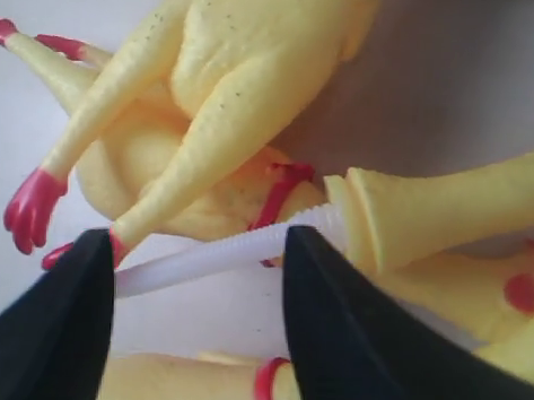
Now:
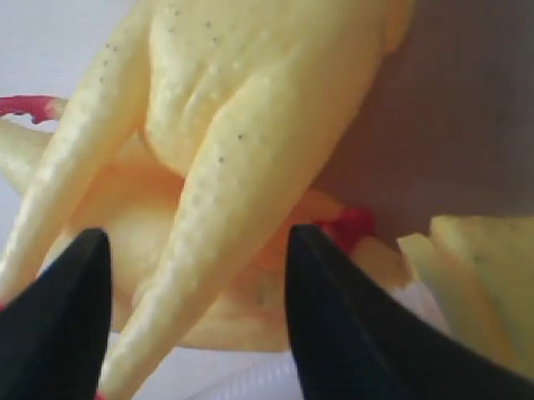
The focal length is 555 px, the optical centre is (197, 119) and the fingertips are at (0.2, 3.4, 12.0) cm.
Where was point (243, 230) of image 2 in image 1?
[228, 153]
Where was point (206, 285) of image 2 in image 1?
[197, 184]
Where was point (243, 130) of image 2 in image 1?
[239, 90]
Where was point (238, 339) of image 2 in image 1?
[209, 230]
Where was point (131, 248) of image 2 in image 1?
[144, 157]
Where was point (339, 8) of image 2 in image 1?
[316, 25]
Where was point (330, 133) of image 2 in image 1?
[294, 105]
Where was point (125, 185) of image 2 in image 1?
[145, 116]
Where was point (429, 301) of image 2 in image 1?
[336, 215]
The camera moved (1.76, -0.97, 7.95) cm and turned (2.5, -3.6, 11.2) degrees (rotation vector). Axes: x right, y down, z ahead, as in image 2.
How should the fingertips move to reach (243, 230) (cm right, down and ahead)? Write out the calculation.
Match in image 1: (228, 153)
Lens distortion: small
Corrected for the turn = (228, 153) rotated by (-2.5, 3.6, -11.2) degrees = (272, 167)
Disparity in y = 167 - 230 = -63 px
Pixels from centre = 167 - 119 = 48 px
Depth = (focal length × move down - pixels from centre × move ahead) / disparity = (555 × (-0.97) - 48 × 7.95) / (-63) = (-538.35 - 381.6) / (-63) = -919.95 / (-63) = 14.6 cm
Right of the camera = (x - centre x) × depth / focal length = (243 - 197) × 14.6 / 555 = 1.2 cm
Down from the camera = (y - centre y) × depth / focal length = (230 - 119) × 14.6 / 555 = 2.9 cm
Offset = (right, down, depth) - fingertips = (1.2, 2.9, 14.6) - (0.2, 3.4, 12.0) = (1.0, -0.5, 2.6) cm
Between the fingers? no
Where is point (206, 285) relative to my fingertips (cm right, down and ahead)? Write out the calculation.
Match in image 1: (197, 184)
Lens distortion: small
Corrected for the turn = (197, 184) rotated by (-2.5, 3.6, -11.2) degrees = (247, 204)
Disparity in y = 204 - 285 = -81 px
Pixels from centre = 204 - 119 = 85 px
Depth = (focal length × move down - pixels from centre × move ahead) / disparity = (555 × (-0.97) - 85 × 7.95) / (-81) = (-538.35 - 675.75) / (-81) = -1214.1 / (-81) = 15.0 cm
Right of the camera = (x - centre x) × depth / focal length = (206 - 197) × 15.0 / 555 = 0.2 cm
Down from the camera = (y - centre y) × depth / focal length = (285 - 119) × 15.0 / 555 = 4.5 cm
Offset = (right, down, depth) - fingertips = (0.2, 4.5, 15.0) - (0.2, 3.4, 12.0) = (0.0, 1.1, 3.0) cm
Between the fingers? no
